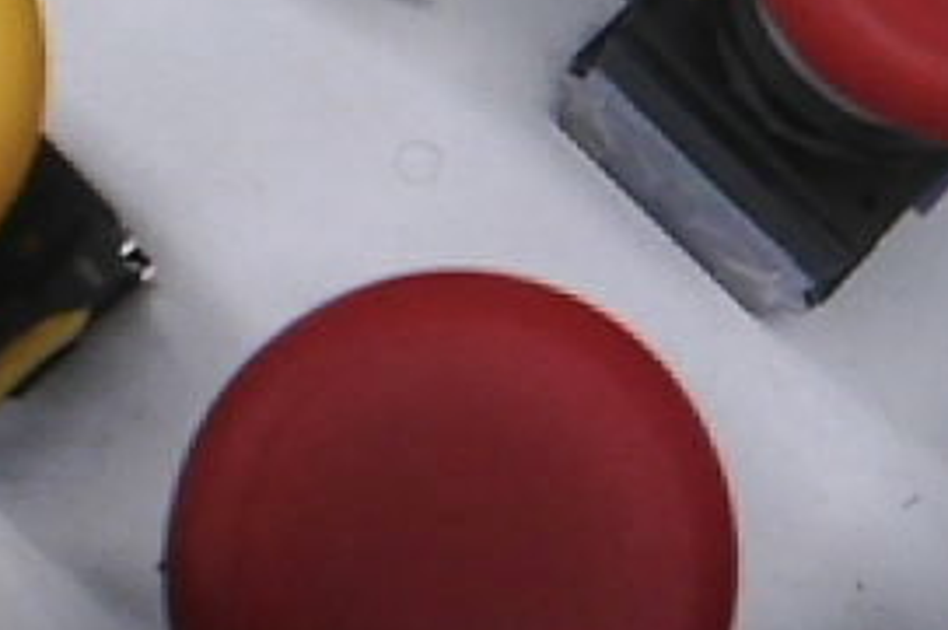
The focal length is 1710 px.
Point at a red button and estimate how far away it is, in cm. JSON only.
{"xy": [449, 540], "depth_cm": 11.3}
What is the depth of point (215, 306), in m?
0.191
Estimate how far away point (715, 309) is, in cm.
19.8
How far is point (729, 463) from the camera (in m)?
0.194
